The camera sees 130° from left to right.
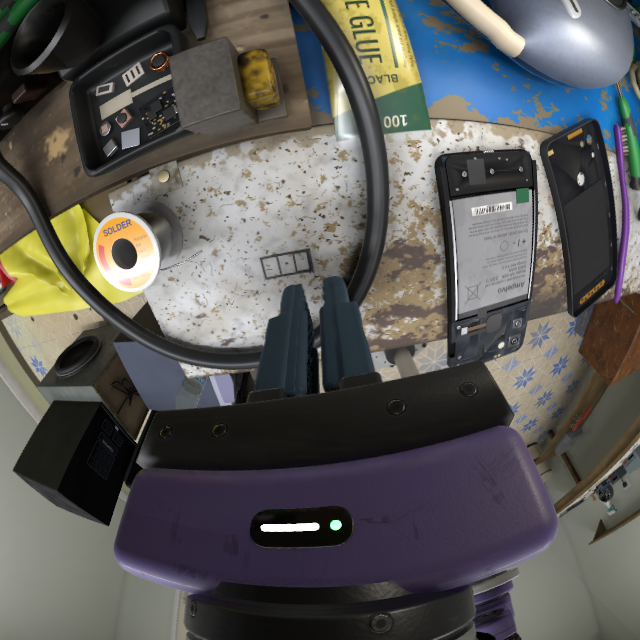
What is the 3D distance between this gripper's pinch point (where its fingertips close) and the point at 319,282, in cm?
2.1

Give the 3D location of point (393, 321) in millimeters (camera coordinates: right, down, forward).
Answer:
(50, 1, 188)

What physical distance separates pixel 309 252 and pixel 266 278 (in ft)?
0.101

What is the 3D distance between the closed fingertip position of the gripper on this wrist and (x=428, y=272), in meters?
0.075

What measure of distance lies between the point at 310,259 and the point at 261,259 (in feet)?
0.094

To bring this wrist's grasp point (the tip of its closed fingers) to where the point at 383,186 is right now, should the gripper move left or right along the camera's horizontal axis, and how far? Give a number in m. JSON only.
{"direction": "right", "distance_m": 0.033}

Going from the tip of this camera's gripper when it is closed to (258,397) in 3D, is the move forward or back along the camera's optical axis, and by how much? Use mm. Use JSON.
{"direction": "back", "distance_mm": 71}

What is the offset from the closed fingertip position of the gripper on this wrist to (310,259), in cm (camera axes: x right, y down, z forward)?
(-0.4, -2.5, 0.5)

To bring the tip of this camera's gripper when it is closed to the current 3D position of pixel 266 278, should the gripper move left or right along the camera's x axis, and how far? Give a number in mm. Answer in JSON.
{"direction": "left", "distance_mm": 31}

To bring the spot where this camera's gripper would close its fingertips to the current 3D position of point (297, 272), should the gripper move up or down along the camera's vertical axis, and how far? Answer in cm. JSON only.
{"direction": "up", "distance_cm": 1.9}

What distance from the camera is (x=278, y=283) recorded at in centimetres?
16.9

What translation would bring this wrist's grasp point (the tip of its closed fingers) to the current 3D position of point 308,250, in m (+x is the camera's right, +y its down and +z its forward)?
(-0.005, -0.030, 0.002)

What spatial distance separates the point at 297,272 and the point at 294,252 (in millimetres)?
13

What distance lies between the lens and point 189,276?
162mm

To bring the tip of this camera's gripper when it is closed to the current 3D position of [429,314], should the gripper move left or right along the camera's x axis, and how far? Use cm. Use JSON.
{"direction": "right", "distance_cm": 7.8}

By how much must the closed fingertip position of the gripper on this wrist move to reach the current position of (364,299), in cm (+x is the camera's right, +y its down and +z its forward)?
(2.8, -0.3, 1.4)

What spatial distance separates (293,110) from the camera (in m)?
0.107

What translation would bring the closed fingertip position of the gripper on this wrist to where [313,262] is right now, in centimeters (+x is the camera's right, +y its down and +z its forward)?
(-0.3, -2.4, 1.0)

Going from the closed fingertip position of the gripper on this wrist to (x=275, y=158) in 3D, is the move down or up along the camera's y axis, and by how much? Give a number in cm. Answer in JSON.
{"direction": "up", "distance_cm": 7.5}

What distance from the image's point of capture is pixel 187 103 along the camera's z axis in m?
0.070
